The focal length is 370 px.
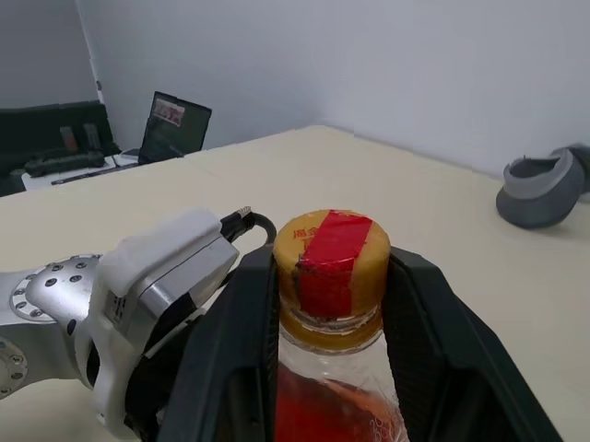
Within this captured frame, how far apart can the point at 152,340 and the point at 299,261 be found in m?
0.080

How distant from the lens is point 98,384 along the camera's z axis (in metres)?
0.147

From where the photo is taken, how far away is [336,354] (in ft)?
0.299

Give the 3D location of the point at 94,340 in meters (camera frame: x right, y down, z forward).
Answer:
(-0.077, 0.047, 0.142)

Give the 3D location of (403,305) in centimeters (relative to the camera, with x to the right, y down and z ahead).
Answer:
(2.3, 1.8, 7.5)

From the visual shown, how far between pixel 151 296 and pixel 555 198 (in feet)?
1.418

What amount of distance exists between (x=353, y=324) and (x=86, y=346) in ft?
0.413

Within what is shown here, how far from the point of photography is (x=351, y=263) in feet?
0.255

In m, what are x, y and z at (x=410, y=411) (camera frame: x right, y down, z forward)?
(0.024, 0.038, 0.072)

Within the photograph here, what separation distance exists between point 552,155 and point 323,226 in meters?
0.464

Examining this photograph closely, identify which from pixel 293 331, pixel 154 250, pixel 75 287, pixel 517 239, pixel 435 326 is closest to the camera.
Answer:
pixel 435 326

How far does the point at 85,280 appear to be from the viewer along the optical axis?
166 mm

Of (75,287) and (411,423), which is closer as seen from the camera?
(411,423)

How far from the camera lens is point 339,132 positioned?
2.597 feet

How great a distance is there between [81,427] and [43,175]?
0.977 metres

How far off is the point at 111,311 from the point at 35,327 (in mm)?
58

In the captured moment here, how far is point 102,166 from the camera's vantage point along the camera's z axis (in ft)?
3.277

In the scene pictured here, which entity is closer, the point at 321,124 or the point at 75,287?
the point at 75,287

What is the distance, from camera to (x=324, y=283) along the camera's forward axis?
0.078 meters

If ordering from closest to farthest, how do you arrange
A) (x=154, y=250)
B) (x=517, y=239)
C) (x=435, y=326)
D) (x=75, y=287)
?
(x=435, y=326) < (x=154, y=250) < (x=75, y=287) < (x=517, y=239)

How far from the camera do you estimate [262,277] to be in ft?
0.243

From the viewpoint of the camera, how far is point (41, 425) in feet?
0.746

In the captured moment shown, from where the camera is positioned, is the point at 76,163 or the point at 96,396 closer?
the point at 96,396
